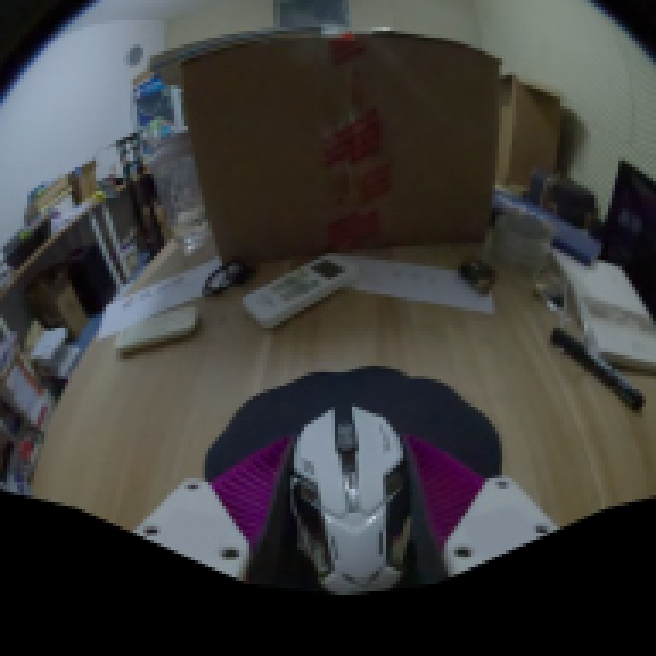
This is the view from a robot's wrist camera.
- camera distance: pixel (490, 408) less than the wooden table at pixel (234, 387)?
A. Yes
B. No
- A
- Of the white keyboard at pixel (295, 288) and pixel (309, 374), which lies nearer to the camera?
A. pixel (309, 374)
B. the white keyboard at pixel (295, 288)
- A
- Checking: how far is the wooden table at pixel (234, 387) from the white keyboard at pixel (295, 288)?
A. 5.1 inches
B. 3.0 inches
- A
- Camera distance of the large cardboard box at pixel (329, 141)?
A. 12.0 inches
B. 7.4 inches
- A
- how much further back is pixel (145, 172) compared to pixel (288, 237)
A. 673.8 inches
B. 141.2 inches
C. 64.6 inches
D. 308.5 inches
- C
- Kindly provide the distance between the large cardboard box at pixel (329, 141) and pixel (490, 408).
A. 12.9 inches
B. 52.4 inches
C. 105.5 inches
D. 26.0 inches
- A
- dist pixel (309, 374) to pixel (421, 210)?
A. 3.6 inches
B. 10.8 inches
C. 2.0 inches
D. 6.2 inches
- B
